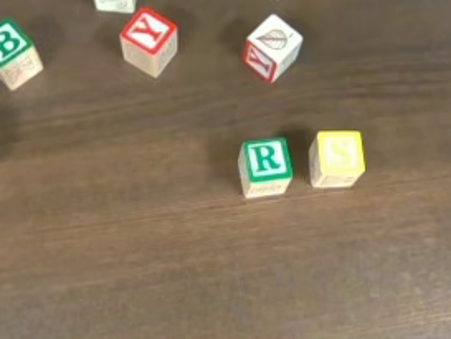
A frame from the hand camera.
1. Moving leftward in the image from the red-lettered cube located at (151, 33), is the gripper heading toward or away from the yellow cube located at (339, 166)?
away from
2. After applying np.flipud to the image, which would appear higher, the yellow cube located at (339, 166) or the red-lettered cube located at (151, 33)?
the yellow cube
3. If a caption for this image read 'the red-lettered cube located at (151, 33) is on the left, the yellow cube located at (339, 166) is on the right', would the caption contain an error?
no
